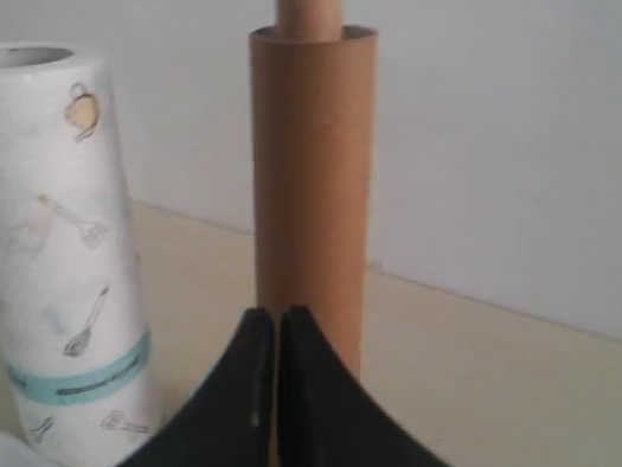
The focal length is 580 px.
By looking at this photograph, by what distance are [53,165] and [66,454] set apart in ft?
0.598

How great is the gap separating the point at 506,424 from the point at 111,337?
0.862 ft

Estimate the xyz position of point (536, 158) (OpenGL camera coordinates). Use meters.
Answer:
(0.172, 0.058, -0.456)

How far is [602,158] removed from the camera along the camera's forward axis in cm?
43.5

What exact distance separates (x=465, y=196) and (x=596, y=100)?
12.3 centimetres

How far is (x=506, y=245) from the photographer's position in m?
0.500

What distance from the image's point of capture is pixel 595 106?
42.1 cm

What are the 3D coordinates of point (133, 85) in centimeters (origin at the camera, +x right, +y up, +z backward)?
(-19.2, 15.9, -61.5)

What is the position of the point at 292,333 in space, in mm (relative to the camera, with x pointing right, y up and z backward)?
(-3, -17, -104)

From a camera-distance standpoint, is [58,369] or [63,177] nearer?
[63,177]

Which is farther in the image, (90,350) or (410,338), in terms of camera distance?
(410,338)

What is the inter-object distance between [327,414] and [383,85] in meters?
0.436

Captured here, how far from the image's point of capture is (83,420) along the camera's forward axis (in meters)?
0.331

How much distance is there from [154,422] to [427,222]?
0.925ft

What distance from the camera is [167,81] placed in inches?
23.26

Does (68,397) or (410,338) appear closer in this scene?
(68,397)

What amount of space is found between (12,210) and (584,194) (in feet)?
1.285

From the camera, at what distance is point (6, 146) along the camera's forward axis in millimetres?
248

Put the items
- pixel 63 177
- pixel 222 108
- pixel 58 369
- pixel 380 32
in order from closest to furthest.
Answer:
1. pixel 63 177
2. pixel 58 369
3. pixel 380 32
4. pixel 222 108

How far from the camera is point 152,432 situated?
0.375 metres

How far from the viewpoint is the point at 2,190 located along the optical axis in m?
0.258

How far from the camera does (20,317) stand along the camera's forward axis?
0.964 feet

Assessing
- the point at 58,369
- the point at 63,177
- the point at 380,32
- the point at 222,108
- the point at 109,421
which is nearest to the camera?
the point at 63,177
